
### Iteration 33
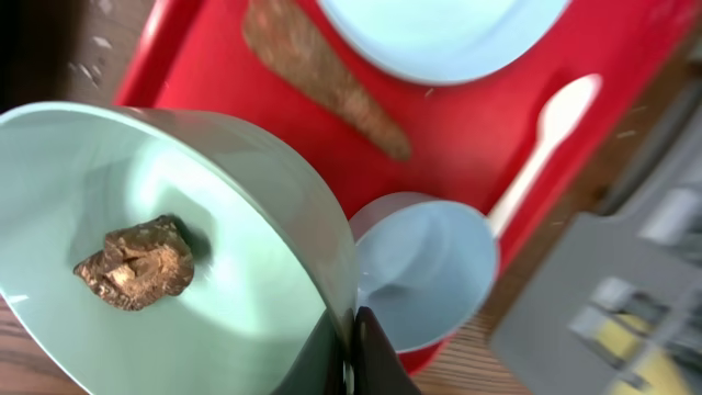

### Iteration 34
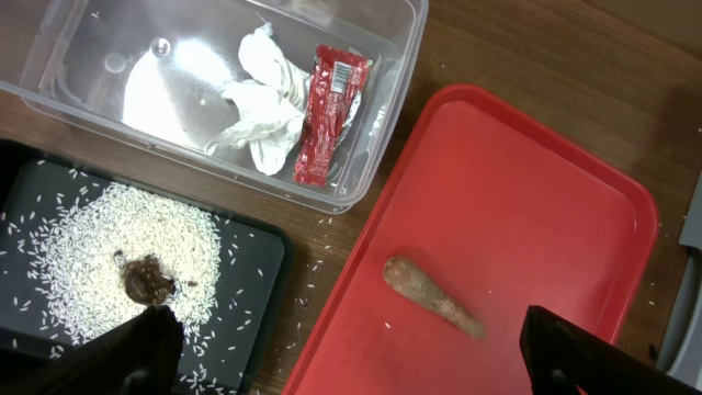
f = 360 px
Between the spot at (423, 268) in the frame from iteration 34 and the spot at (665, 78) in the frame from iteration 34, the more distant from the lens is the spot at (665, 78) in the frame from iteration 34.
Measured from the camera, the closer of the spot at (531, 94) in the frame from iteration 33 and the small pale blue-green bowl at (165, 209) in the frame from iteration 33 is the small pale blue-green bowl at (165, 209) in the frame from iteration 33.
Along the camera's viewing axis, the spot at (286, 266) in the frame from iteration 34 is 34.4 cm out.
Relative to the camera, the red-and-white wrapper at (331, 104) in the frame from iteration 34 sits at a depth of 33.7 cm.
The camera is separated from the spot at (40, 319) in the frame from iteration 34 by 31.1 cm.
